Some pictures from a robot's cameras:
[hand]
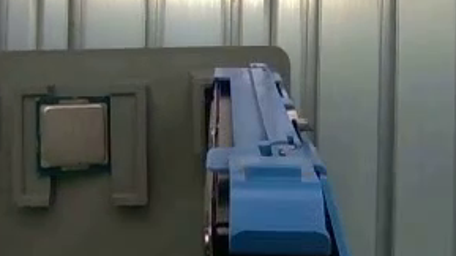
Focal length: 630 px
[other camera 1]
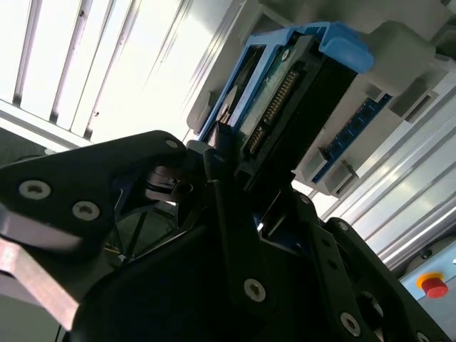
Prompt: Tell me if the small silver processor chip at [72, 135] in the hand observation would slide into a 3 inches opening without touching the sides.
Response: Yes

